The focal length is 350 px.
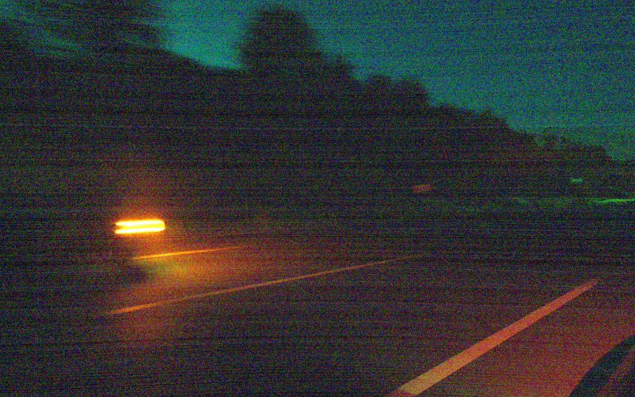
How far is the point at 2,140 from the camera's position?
580 inches

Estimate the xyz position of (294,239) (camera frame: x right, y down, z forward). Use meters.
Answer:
(-0.76, 1.27, 11.48)

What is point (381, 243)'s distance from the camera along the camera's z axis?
10451 millimetres

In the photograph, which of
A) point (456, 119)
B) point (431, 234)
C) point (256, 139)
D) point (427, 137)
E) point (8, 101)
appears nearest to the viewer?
point (431, 234)

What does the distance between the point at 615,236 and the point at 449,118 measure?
37189 millimetres

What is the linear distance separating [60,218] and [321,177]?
1973 cm

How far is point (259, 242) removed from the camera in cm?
1067

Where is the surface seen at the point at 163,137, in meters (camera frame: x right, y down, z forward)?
(-8.89, -3.41, 20.39)

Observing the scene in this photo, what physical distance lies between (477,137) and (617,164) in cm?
3892

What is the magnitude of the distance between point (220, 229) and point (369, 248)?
666 centimetres

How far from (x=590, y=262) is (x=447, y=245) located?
3.32m

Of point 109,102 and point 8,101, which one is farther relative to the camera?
point 109,102

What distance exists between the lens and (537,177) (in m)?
49.9

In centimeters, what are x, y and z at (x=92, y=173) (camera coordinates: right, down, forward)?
(-1009, -106, 1592)

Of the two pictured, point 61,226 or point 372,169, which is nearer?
point 61,226

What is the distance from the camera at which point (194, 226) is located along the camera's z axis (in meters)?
13.4

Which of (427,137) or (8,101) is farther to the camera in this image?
(427,137)

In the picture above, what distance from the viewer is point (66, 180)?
1487 cm

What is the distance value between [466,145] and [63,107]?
129ft

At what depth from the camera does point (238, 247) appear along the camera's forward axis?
9.70 m

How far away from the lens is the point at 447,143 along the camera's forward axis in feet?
131

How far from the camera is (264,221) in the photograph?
15423 millimetres

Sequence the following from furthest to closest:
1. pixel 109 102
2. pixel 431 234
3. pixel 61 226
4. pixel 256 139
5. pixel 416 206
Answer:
1. pixel 256 139
2. pixel 416 206
3. pixel 109 102
4. pixel 431 234
5. pixel 61 226
